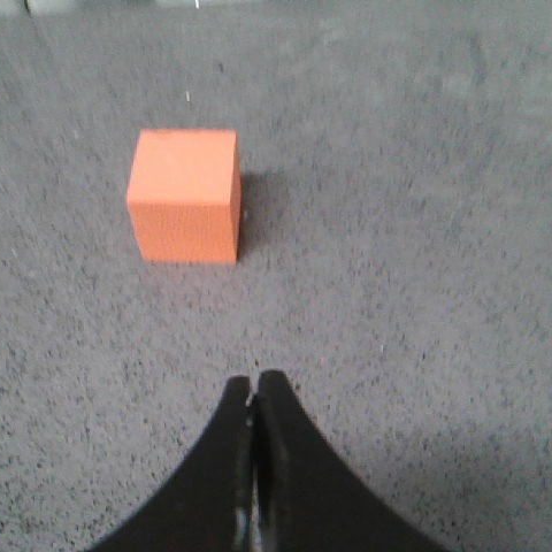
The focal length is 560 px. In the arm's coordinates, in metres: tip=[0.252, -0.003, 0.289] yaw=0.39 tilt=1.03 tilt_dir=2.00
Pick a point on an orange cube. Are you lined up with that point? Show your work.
Orange cube: at (183, 198)
Going straight down, the gripper lands: below the image
Error right in the image ≈ -0.052 m
Error up in the image ≈ 0.179 m
Image right, in the arm's axes = (cos(yaw), sin(yaw)) = (cos(0.39), sin(0.39)) = (0.925, 0.380)
Image up, in the arm's axes = (-sin(yaw), cos(yaw)) = (-0.380, 0.925)
Move = error right × image right + error up × image up = -0.052 × (0.925, 0.380) + 0.179 × (-0.380, 0.925) = (-0.116, 0.146) m
Goal = tip + move = (0.252, -0.003) + (-0.116, 0.146) = (0.136, 0.143) m
Length of the move = √((-0.116)² + 0.146²) = 0.186 m
Lined up (within 0.02 m)? 0.186 ≥ 0.02, so no
